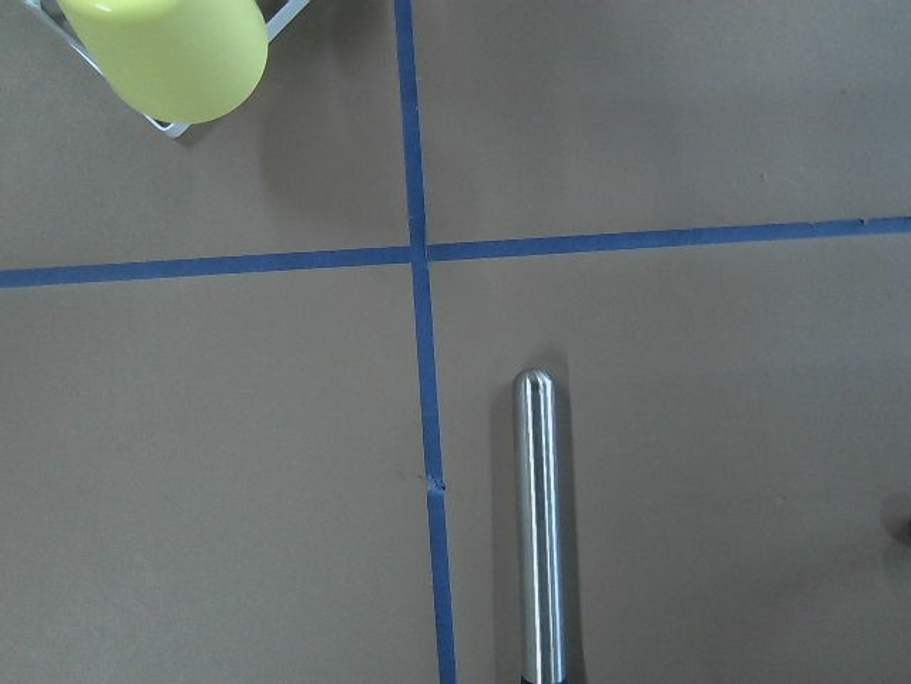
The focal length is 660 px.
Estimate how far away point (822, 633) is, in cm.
39.6
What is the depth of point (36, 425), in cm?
37.7
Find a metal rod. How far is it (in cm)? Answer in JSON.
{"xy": [533, 388], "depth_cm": 37.2}
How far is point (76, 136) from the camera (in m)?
0.376
